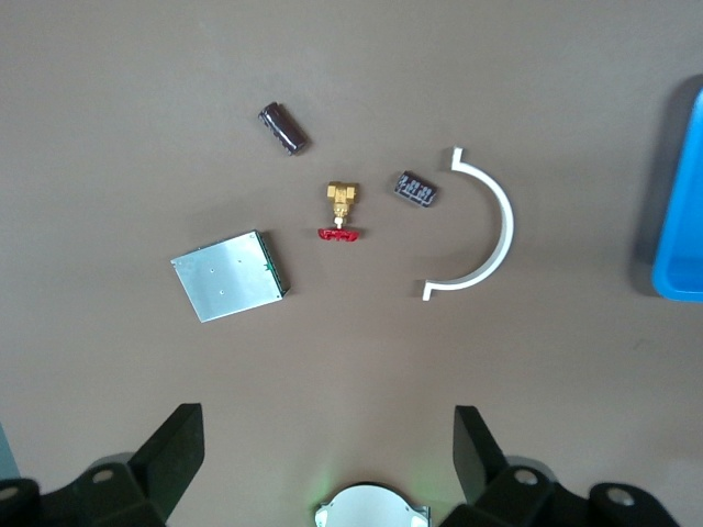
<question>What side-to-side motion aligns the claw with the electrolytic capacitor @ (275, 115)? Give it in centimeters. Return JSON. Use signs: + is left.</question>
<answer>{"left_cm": 8.7}</answer>
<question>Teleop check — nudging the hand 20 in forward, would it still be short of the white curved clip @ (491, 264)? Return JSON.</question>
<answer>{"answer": false}</answer>
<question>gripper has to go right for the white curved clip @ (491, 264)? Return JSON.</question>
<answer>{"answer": true}</answer>
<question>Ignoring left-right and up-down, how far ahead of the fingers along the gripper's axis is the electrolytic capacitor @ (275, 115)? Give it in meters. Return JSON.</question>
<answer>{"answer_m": 0.369}</answer>
